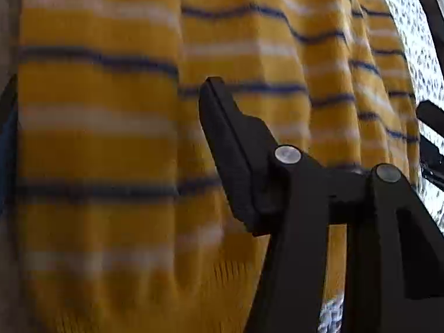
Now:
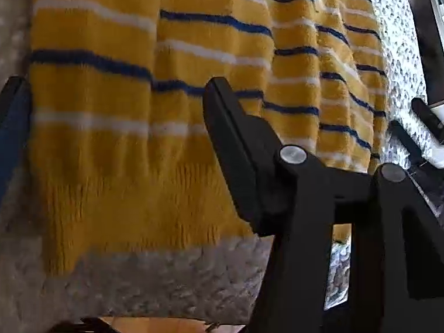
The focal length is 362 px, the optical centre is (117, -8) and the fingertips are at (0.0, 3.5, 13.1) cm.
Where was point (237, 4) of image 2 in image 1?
[267, 65]
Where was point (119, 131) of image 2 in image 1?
[138, 261]
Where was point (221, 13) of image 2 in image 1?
[250, 79]
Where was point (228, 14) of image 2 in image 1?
[259, 80]
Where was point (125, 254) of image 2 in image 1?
out of view
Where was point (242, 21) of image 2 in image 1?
[274, 84]
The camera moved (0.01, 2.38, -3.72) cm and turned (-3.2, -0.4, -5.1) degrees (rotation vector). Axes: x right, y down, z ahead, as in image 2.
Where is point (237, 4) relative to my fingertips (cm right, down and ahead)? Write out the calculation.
Match in image 1: (267, 65)
Lens distortion: too large to triangulate
Estimated depth ≈ 19.2 cm
Right of the camera ≈ 6.7 cm
Down from the camera ≈ 0.7 cm
From the fingertips = (right, down, depth) − fingertips = (6.7, 0.7, 19.2) − (0.0, 3.5, 13.1) = (6.7, -2.8, 6.1) cm
Would closing now pinch that exact spot? no
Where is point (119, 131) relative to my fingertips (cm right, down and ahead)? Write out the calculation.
Match in image 1: (138, 261)
Lens distortion: too large to triangulate
Estimated depth ≈ 12.4 cm
Right of the camera ≈ 0.1 cm
Down from the camera ≈ 5.0 cm
From the fingertips = (right, down, depth) − fingertips = (0.1, 5.0, 12.4) − (0.0, 3.5, 13.1) = (0.1, 1.5, -0.7) cm
Would closing now pinch that exact spot? maybe
